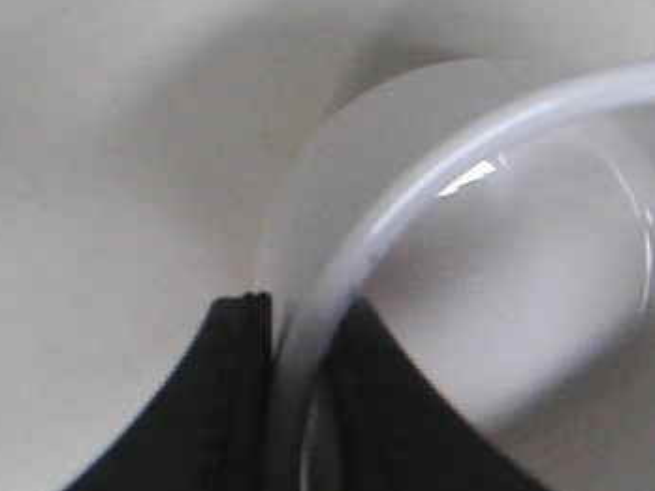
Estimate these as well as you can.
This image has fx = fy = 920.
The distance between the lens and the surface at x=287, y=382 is 10.6 centimeters.
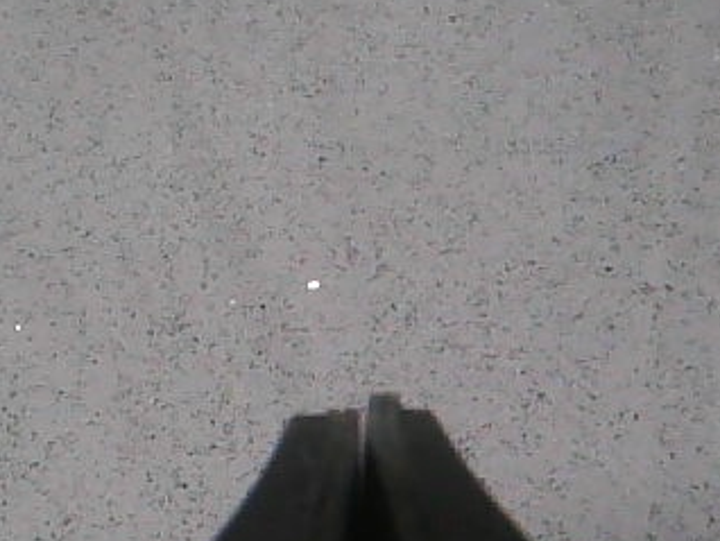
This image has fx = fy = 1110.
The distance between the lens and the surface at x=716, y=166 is 46.4 centimeters.
